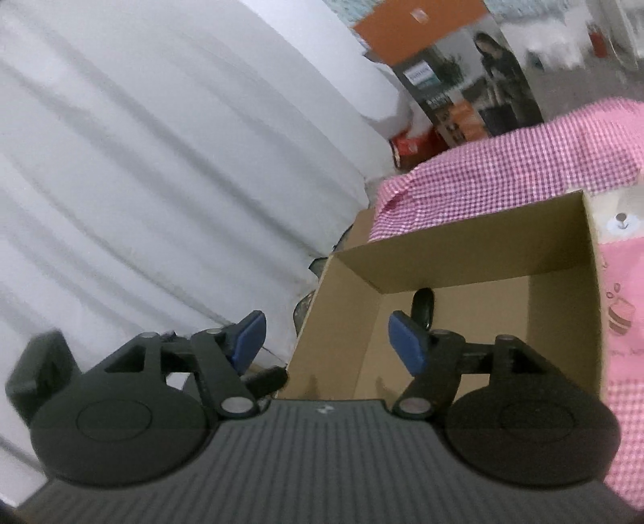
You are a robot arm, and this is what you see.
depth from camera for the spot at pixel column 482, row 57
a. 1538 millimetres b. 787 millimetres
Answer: b
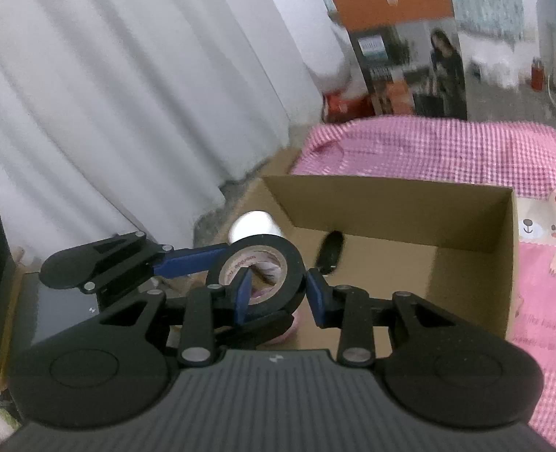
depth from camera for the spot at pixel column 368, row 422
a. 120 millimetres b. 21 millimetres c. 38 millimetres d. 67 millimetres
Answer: c
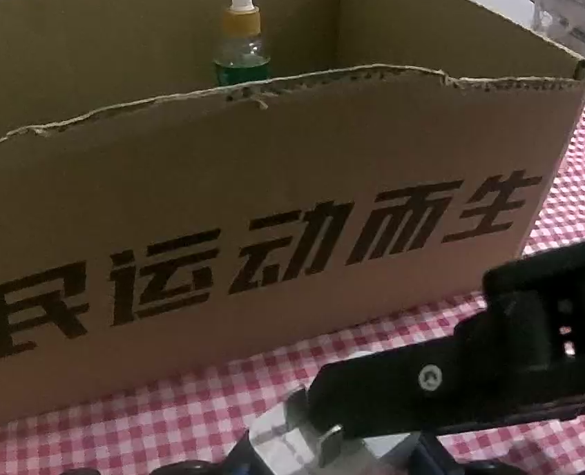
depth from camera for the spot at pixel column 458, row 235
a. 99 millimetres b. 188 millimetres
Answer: b
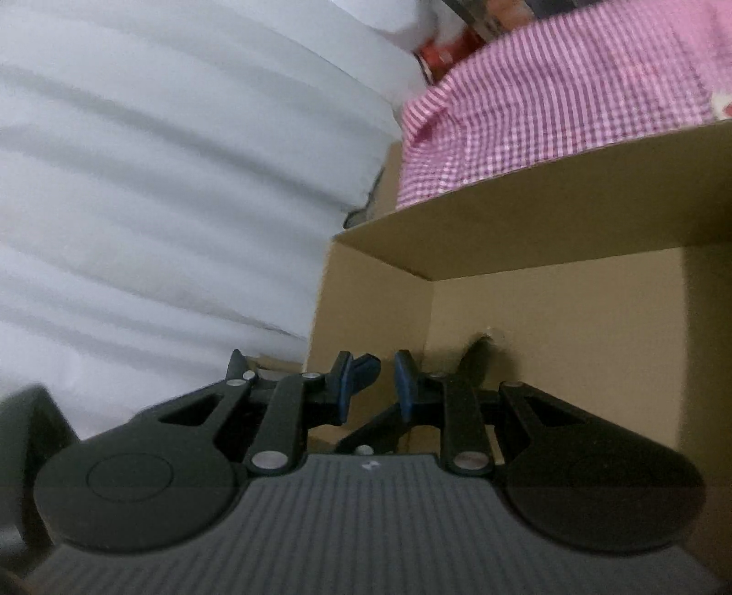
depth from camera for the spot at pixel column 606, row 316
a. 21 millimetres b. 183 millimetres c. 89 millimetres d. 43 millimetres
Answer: b
